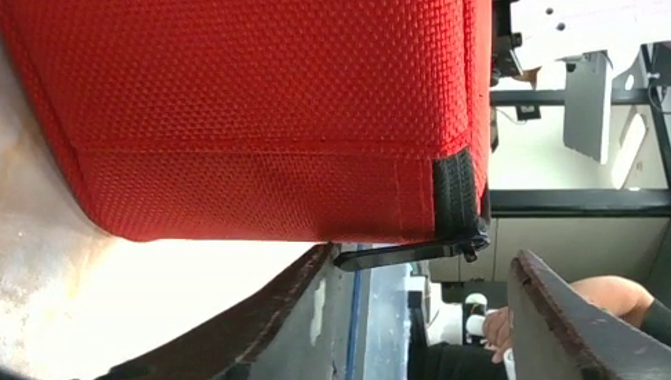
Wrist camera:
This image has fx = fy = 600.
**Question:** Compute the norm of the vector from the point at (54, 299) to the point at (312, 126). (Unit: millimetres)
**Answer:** about 71 mm

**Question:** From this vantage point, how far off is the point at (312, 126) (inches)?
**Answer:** about 5 in

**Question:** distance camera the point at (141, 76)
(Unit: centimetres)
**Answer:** about 12 cm

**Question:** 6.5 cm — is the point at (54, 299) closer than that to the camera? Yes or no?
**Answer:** no

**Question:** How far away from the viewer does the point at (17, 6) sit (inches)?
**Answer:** about 5 in

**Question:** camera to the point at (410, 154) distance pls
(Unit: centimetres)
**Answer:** about 12 cm

